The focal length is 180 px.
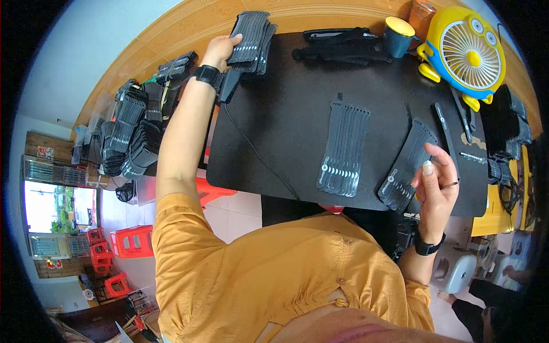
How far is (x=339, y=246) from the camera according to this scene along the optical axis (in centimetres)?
26.8

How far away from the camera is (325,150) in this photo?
358 millimetres

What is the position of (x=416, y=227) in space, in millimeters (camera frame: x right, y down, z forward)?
(258, 96, 242)

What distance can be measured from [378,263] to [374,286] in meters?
0.055

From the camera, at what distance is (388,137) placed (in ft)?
1.029

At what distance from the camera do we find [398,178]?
29.0 cm

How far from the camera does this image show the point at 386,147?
314 mm

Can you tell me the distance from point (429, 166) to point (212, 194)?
114.3 cm

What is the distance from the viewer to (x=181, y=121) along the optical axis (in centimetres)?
25.8

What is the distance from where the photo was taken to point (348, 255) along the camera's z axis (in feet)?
0.849

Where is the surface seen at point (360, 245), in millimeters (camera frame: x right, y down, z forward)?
(149, 125, 274)

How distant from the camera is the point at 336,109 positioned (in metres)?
0.350

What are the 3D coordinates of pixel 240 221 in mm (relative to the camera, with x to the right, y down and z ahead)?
(-260, 315, 1181)

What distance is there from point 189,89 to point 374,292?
17.67 inches

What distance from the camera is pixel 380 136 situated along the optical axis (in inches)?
12.59
